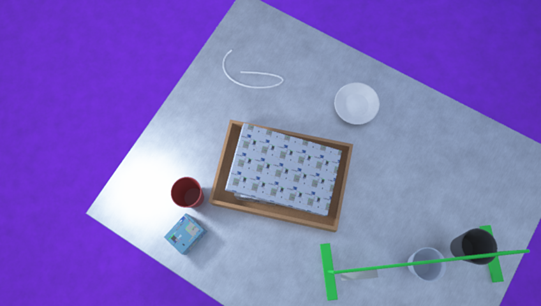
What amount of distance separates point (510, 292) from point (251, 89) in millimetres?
1521

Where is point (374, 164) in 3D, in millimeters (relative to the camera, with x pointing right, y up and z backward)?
(321, -35, -1343)

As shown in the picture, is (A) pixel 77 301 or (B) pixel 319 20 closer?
(A) pixel 77 301

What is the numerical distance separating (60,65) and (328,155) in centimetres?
180.9

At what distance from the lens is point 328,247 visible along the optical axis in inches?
50.22

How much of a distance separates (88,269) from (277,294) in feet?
4.033

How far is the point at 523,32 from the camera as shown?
7.480 feet

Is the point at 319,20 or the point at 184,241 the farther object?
the point at 319,20

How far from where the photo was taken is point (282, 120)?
54.94 inches

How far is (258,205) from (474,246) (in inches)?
24.28

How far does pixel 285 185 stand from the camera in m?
1.209

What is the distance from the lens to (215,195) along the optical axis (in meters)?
1.304

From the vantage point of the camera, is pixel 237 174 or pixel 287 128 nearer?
pixel 237 174

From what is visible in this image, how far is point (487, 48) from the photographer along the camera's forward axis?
226.9cm

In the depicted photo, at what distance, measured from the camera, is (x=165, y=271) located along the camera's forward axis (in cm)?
206.8

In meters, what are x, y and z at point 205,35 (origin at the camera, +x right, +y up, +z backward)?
(-0.358, 0.645, -2.377)

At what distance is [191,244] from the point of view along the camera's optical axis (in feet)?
4.140
